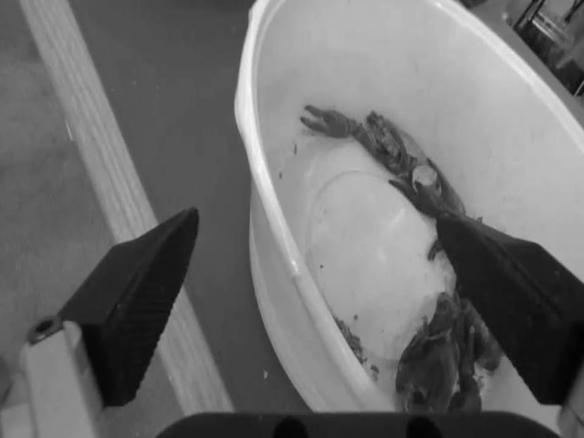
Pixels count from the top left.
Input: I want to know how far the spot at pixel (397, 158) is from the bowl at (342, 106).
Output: 5.3 cm
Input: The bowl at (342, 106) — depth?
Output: 23.4 cm
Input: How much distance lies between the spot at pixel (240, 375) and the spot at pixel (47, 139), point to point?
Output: 121.5 cm
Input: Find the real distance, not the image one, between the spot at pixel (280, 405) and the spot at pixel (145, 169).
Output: 13.3 cm
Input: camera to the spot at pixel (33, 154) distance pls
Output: 97.5 cm
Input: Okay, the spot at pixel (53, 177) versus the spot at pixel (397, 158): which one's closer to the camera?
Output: the spot at pixel (397, 158)
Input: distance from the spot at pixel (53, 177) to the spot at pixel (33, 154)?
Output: 9.3 cm
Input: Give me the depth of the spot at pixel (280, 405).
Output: 15.5 cm
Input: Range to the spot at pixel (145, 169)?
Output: 18.4 cm
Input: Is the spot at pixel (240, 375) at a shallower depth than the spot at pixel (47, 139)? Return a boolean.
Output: true
